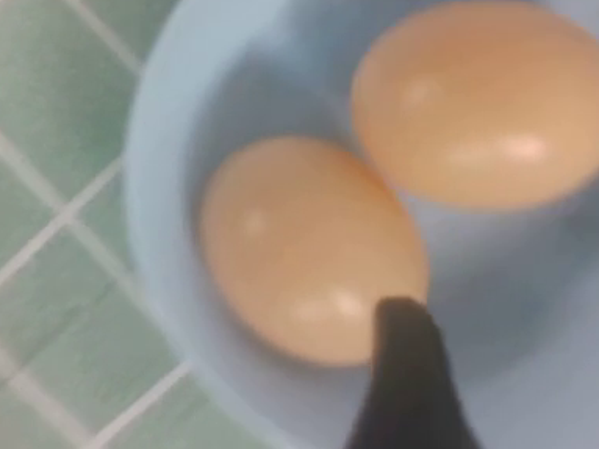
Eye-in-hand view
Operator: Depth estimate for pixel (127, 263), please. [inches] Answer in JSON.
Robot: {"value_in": 9.5}
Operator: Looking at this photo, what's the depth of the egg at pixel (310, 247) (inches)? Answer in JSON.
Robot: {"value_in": 7.6}
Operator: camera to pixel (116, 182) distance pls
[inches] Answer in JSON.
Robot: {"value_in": 9.3}
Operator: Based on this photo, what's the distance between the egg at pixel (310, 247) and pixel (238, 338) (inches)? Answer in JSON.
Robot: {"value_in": 1.2}
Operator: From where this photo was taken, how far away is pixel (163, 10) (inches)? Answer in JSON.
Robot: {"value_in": 8.9}
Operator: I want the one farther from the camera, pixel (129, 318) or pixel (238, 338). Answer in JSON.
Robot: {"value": "pixel (129, 318)"}
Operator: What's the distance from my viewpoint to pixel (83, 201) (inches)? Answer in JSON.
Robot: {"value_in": 9.4}
